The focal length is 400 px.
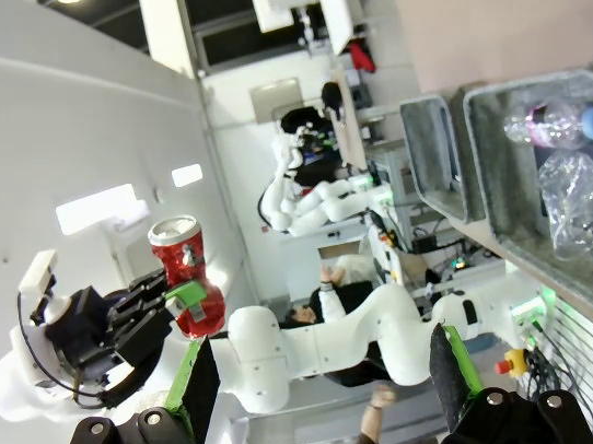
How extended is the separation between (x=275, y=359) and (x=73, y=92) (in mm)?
2621

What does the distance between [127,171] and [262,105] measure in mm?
2955

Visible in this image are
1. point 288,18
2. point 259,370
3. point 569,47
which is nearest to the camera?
point 569,47

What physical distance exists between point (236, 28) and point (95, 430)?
597.9 centimetres

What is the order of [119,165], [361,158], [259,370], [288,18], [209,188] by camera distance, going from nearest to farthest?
[259,370], [361,158], [119,165], [288,18], [209,188]

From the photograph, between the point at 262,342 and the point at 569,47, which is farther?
the point at 262,342

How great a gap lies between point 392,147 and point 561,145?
1967mm

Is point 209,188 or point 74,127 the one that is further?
point 209,188

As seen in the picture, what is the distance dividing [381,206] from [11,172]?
2.082 meters

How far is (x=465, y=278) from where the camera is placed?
95.84 inches

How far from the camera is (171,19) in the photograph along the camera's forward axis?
4832 mm

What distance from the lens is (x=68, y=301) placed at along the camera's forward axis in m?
0.379

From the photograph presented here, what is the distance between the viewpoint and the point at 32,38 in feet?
6.639

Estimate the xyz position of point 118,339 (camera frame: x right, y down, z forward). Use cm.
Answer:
(-17.5, 11.3, 35.6)

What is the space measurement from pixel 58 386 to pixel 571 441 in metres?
0.447

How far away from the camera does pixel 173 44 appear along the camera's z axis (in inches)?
195.44

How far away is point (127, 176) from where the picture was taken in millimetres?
3079

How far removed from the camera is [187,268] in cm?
37.6

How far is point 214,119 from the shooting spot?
571.1 centimetres

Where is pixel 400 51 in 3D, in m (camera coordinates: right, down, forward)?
(0.898, -1.492, 3.214)

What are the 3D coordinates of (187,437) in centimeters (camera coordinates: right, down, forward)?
(-2.9, 5.5, 9.1)

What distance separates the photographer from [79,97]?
2568mm
